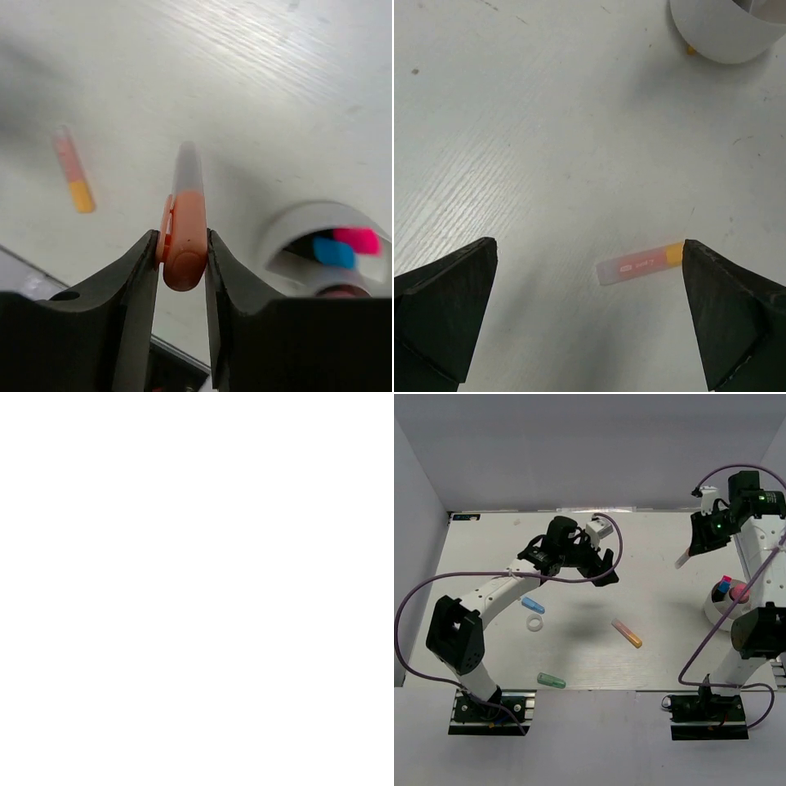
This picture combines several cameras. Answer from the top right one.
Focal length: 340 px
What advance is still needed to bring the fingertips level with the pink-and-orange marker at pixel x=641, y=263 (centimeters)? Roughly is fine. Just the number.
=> 10
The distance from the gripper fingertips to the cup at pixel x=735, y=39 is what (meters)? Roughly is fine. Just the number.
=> 0.34
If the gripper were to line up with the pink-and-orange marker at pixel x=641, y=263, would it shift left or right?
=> right
